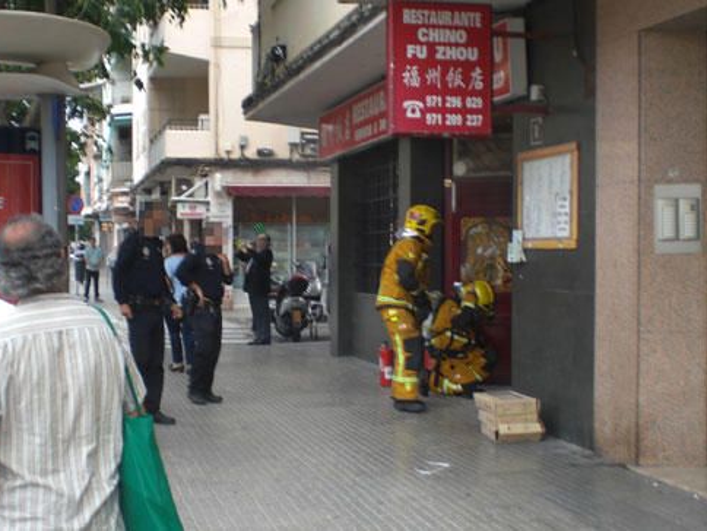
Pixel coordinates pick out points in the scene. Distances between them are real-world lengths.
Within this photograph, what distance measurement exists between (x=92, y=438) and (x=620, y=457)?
16.4 ft

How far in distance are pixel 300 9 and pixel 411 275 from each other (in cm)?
535

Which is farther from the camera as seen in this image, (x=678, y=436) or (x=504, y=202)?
(x=504, y=202)

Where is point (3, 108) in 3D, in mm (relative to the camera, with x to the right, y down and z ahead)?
(-3809, -1703, 11482)

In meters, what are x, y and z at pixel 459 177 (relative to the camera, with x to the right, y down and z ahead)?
(1.15, -0.95, 11.29)

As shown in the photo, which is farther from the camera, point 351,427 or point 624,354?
point 351,427

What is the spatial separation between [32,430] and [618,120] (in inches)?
206

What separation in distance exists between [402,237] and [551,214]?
1.93 metres

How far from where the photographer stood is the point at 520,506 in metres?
6.33

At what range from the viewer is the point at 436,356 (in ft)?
34.5

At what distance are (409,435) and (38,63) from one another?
13.5 ft

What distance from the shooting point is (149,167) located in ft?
105

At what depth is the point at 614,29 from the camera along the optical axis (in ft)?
23.9

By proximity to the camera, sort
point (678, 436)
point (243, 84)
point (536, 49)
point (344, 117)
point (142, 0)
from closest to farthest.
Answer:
point (678, 436), point (536, 49), point (142, 0), point (344, 117), point (243, 84)

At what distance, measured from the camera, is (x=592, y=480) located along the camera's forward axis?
22.6 feet

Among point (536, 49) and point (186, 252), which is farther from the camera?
point (186, 252)

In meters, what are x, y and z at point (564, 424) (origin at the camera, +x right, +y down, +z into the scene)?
(1.64, 1.24, 8.05)

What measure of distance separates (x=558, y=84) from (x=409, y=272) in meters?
2.27

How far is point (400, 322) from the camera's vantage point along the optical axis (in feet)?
31.5

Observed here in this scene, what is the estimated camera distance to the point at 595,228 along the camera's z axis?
7500 millimetres

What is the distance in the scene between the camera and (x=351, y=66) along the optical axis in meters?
11.2

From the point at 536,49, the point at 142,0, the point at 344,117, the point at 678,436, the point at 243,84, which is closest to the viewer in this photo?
the point at 678,436

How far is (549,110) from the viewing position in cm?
814
